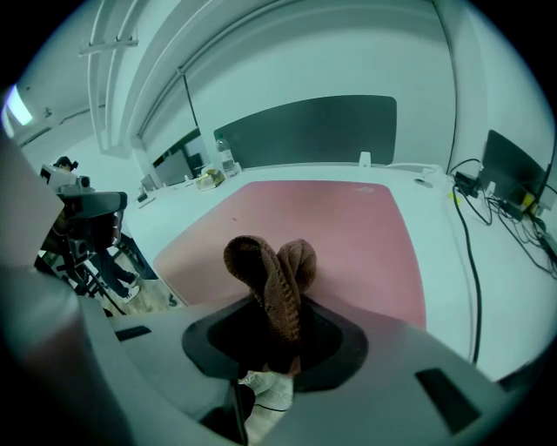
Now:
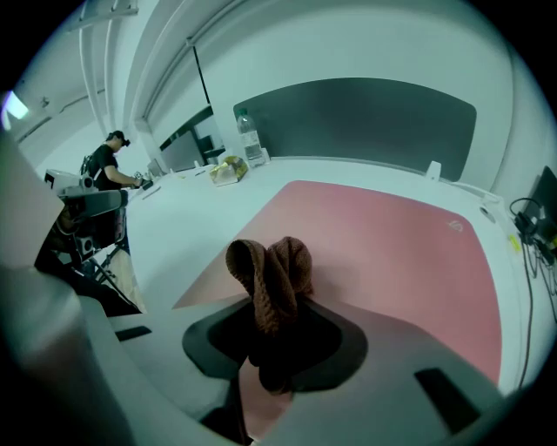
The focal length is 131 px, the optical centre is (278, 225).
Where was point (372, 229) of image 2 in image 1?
[286, 199]
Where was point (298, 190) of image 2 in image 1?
[251, 187]
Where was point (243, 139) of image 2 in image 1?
[220, 156]
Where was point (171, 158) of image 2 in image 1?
[163, 174]
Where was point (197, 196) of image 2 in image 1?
[186, 199]
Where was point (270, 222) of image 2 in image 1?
[228, 204]
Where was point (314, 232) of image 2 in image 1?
[251, 204]
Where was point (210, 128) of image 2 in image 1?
[198, 147]
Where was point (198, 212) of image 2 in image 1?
[186, 207]
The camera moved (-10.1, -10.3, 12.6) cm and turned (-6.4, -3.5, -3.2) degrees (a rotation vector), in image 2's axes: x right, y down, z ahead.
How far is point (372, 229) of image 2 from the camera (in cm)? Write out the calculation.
In image 1: (286, 199)
Lens distortion: too large to triangulate
Depth by eye ≈ 17.8 cm
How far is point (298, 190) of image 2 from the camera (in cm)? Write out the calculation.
In image 1: (251, 187)
Lens distortion: small
Without the rotation = (251, 187) rotated by (6.4, 3.5, 3.2) degrees = (261, 170)
Shift in x = 261 − 298 = -37 px
Pixels from centre = 261 − 278 = -17 px
Depth = (focal length × move right − pixels from centre × move ahead) ÷ shift = (131 × (-10.1) − (-17) × 12.6) ÷ (-37) = (-1323.1 − (-214.2)) ÷ (-37) = -1108.9 ÷ (-37) = 30.0 cm
